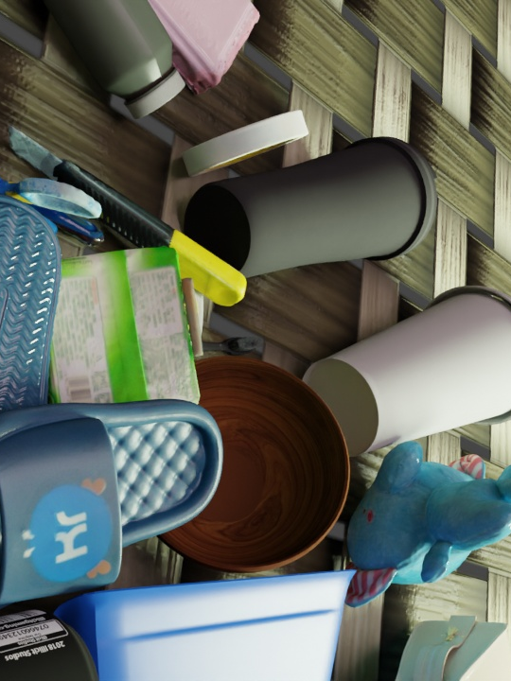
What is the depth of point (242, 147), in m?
0.636
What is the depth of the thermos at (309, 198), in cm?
69.5
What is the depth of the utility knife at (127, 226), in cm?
58.3
